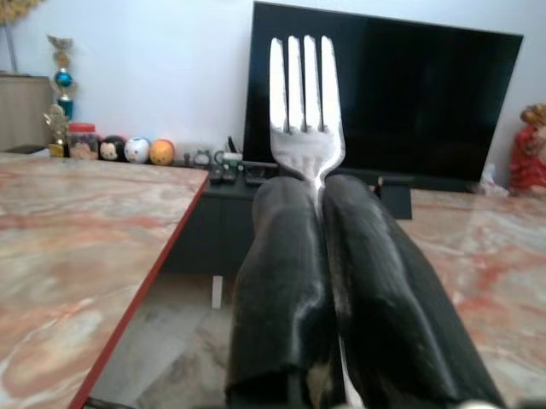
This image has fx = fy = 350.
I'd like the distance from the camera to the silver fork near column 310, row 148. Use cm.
around 11.3 cm

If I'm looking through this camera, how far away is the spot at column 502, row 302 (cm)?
around 40.9 cm

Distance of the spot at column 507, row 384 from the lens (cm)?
around 28.9 cm

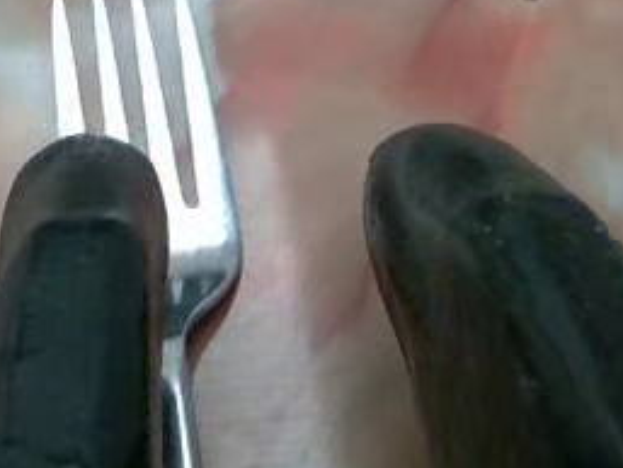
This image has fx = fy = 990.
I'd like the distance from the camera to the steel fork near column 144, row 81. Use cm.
around 15.1 cm

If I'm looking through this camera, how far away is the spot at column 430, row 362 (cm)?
around 9.7 cm

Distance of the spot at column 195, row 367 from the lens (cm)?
around 11.8 cm

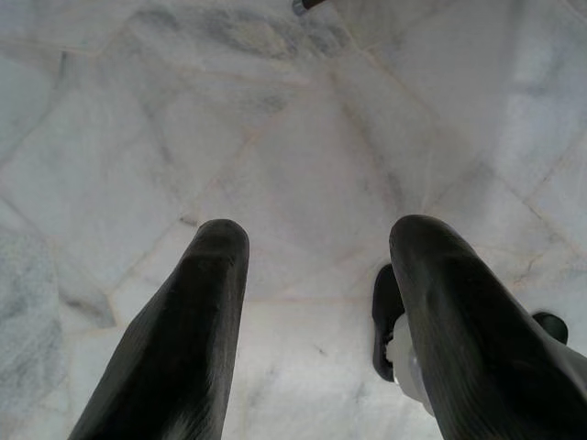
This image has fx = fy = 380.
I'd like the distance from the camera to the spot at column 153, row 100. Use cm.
around 67.8 cm

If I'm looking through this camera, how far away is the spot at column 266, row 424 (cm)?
around 65.5 cm

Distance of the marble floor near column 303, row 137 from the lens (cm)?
around 65.7 cm

